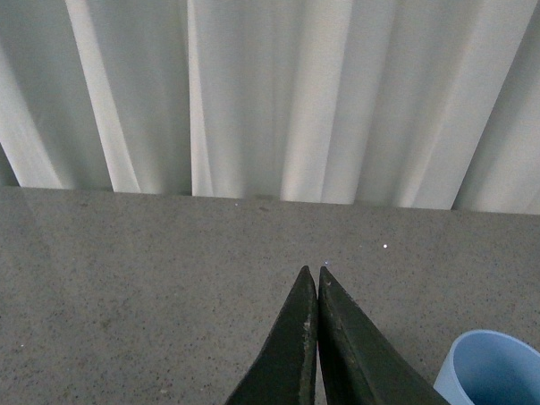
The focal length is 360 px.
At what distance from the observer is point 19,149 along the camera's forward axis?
55.9 centimetres

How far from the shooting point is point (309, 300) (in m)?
0.082

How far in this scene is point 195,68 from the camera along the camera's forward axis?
0.450m

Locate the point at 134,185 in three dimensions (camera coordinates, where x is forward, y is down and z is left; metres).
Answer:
(0.586, -0.028, 0.221)

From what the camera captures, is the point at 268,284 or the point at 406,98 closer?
the point at 268,284

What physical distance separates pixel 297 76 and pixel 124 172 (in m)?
0.307

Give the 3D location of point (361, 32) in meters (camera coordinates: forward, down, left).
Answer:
(0.430, -0.206, -0.111)

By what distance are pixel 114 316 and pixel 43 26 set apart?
388 mm

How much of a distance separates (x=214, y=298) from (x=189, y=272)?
55mm

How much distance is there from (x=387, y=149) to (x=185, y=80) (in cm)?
32.1

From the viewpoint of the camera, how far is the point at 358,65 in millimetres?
455

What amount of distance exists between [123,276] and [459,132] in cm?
49.2

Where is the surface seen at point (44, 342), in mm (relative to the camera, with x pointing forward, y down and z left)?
(362, 143, 230)

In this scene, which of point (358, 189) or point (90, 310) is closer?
point (90, 310)

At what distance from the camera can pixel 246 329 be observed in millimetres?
383

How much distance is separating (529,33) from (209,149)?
0.447 m

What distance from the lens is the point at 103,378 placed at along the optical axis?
1.091ft

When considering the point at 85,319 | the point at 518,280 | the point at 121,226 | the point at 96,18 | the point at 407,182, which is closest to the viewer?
the point at 85,319

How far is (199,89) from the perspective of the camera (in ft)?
1.532

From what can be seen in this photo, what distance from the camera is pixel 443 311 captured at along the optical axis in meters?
0.410

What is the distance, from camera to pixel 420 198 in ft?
1.876

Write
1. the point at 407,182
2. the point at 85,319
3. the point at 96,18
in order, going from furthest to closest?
1. the point at 407,182
2. the point at 96,18
3. the point at 85,319

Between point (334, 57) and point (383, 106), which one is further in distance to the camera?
point (383, 106)
